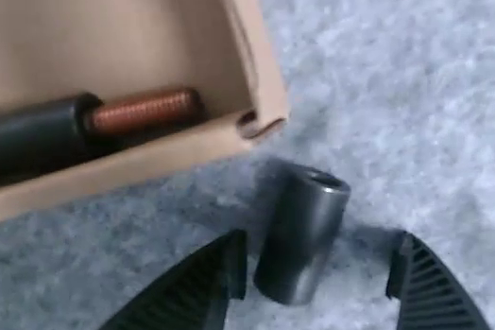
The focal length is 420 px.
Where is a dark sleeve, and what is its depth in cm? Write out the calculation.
Position in the image: (301, 234)
Edge pixels: (282, 304), (319, 170)
Span in pixels = √((319 − 282)² + (304 − 170)²) = 139 px
Physical span ≈ 3.8 cm
Distance = focal length × physical span / span in pixels = 420 × 3.8 / 139 = 11.5 cm
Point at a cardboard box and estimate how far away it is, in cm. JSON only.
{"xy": [248, 31], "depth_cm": 7.0}
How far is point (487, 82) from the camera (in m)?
0.107
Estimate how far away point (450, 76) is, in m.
0.109
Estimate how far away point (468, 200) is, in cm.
11.4
